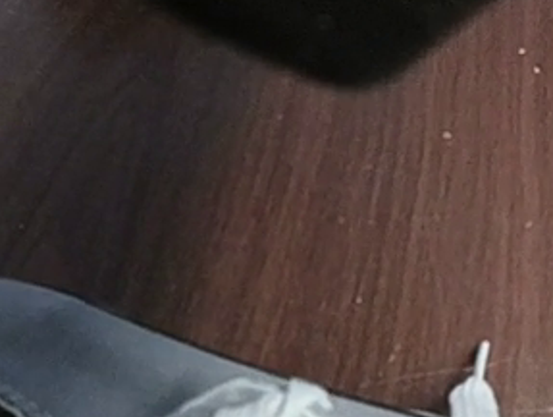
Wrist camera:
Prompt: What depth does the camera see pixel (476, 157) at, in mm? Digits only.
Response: 202

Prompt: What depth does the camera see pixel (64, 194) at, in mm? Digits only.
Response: 199

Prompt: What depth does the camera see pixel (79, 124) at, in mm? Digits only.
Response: 219

